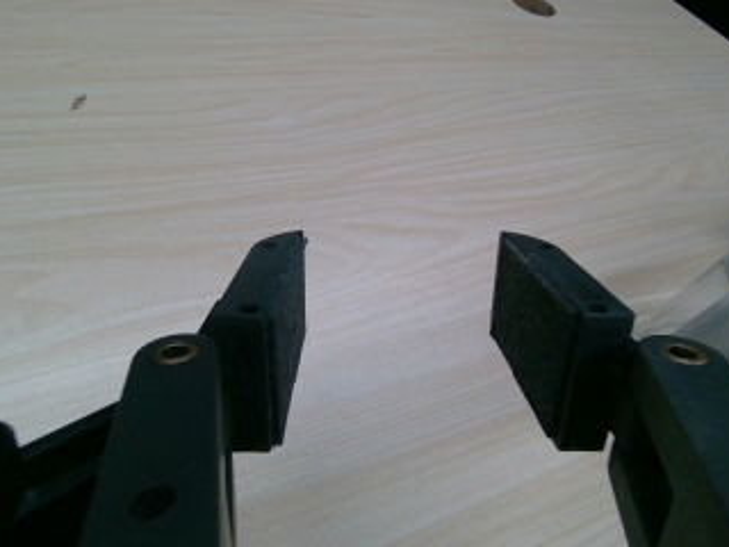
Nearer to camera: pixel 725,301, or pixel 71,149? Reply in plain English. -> Between pixel 725,301 and pixel 71,149, the one closer to the camera is pixel 725,301.
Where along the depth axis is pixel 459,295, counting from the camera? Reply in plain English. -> The distance between the lens and pixel 459,295 is 26.1 centimeters.
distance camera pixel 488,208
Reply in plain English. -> From where the picture was taken, pixel 488,208 is about 30.8 centimeters away.
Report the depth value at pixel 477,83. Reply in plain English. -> Pixel 477,83 sits 39.8 centimeters from the camera.
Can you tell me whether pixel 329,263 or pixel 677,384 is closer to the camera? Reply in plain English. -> In the comparison between pixel 329,263 and pixel 677,384, the closer to the camera is pixel 677,384.
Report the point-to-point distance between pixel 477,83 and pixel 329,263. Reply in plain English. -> The actual distance between pixel 477,83 and pixel 329,263 is close to 23.2 centimeters.
